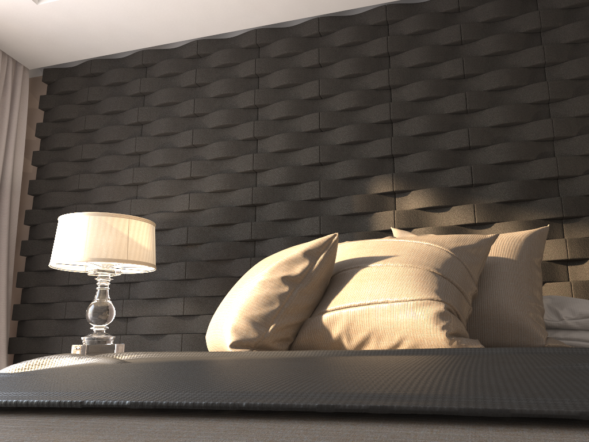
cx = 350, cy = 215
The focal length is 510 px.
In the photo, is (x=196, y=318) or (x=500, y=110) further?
(x=196, y=318)

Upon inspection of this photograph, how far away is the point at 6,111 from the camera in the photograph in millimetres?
3268

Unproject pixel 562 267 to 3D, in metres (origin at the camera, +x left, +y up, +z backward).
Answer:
(-0.99, -0.24, -2.36)

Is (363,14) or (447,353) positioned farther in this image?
(363,14)

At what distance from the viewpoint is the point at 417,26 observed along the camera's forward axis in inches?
109

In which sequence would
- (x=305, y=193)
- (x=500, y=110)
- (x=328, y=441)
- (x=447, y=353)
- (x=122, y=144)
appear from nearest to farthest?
(x=328, y=441) → (x=447, y=353) → (x=500, y=110) → (x=305, y=193) → (x=122, y=144)

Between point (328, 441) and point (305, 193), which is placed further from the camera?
point (305, 193)

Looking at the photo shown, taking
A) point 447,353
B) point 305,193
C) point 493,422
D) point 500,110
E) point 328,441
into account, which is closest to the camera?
point 328,441

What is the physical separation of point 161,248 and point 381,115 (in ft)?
4.79

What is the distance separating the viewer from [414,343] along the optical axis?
4.59ft

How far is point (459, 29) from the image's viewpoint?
8.89 feet

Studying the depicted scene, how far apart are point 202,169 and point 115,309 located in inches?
37.3

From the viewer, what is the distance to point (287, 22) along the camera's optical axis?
3.12 meters

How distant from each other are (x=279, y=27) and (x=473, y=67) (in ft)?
4.10

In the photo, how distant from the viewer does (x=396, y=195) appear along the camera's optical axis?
105 inches

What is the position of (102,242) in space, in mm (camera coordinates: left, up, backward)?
(1102, -118, -2248)

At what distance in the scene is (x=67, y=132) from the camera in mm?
3339

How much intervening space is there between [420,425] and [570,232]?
2.08m

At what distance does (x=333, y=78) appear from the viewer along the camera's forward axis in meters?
2.87

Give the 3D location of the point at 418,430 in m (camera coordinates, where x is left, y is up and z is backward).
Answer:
(-0.07, -0.22, -0.53)

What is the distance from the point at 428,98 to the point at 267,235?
1.14 metres

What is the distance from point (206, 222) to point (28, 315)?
1.29 metres

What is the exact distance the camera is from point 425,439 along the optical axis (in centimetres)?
50
